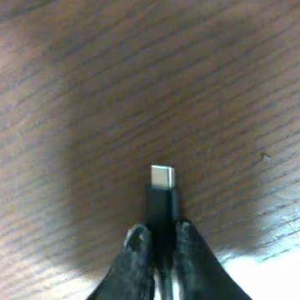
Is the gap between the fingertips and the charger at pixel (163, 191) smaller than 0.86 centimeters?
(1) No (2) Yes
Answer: (1)
